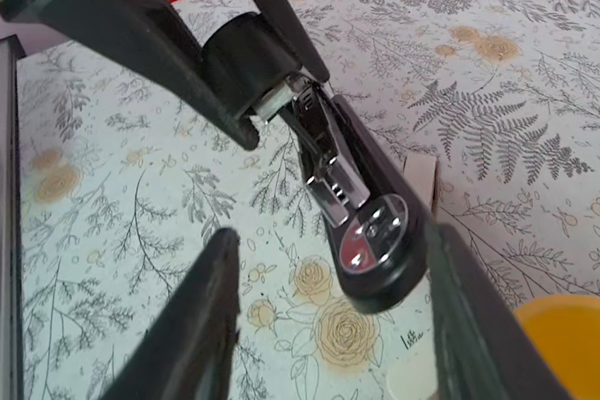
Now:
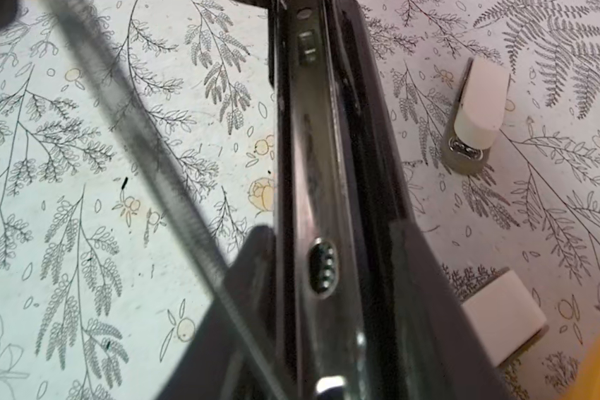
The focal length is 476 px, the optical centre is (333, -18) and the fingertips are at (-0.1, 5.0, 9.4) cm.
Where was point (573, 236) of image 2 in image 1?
[511, 279]
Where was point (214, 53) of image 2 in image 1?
[206, 208]
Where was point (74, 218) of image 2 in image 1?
[108, 375]
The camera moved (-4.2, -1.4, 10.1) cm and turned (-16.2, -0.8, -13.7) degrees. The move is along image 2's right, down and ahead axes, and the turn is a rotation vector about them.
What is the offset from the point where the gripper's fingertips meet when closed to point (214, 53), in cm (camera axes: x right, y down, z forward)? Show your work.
In image 1: (206, 208)
Lens distortion: small, but non-square pixels can throw off triangulation
Estimated depth ≈ 32.1 cm
Right of the camera ≈ -8.1 cm
Down from the camera ≈ 4.4 cm
From the fingertips = (right, down, depth) - fingertips = (-8.1, 4.4, 32.1) - (-0.1, 5.0, 9.4) = (-8.0, -0.6, 22.7) cm
Is that point where the fingertips would close? no
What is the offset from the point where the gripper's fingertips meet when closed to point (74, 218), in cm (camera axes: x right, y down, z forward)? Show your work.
In image 1: (108, 375)
Lens distortion: small, but non-square pixels can throw off triangulation
Estimated depth ≈ 24.3 cm
Right of the camera ≈ -13.3 cm
Down from the camera ≈ 11.3 cm
From the fingertips = (right, down, depth) - fingertips = (-13.3, 11.3, 24.3) - (-0.1, 5.0, 9.4) = (-13.2, 6.3, 14.9) cm
Is that point where the fingertips would close? no
